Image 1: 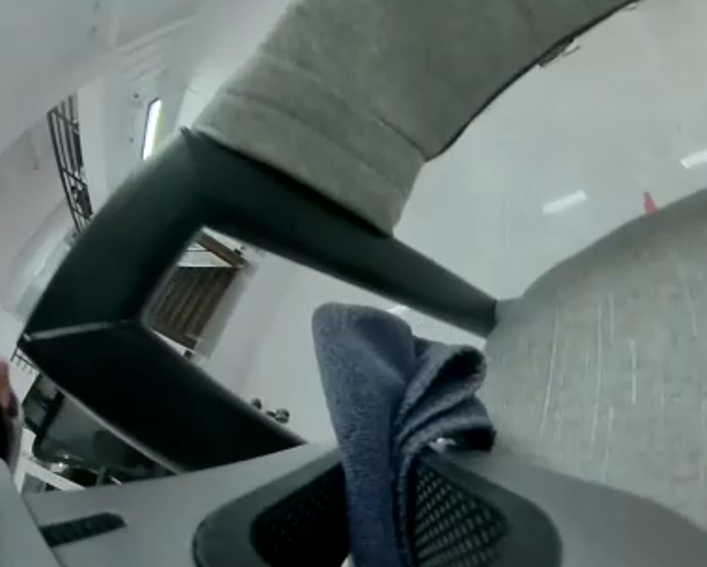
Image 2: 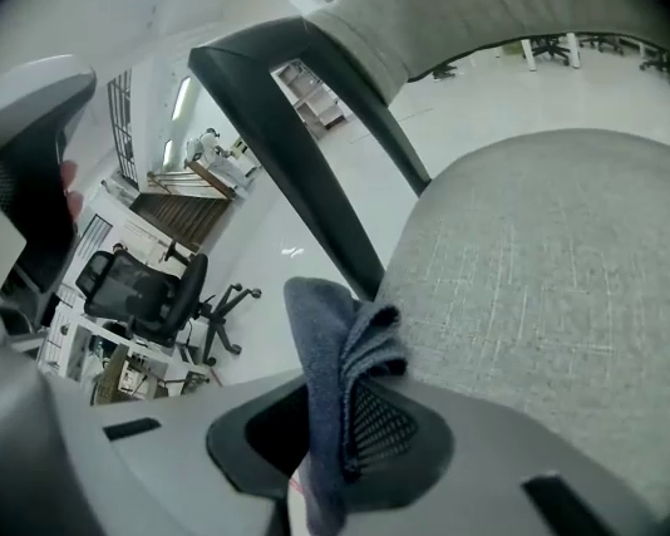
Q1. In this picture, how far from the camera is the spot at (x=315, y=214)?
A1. I'd say 11.8cm.

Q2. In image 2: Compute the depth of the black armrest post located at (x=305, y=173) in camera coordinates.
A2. Somewhere near 10.8cm.

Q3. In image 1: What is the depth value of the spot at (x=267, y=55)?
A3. It's about 11.3cm away.

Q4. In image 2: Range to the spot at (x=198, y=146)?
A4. Approximately 253.3cm.

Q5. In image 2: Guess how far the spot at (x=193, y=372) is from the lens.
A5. 110.9cm, roughly.

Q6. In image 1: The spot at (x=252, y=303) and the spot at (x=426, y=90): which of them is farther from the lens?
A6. I'd go with the spot at (x=252, y=303).

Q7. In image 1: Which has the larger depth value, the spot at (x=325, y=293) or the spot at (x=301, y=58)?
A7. The spot at (x=325, y=293) is the farther one.

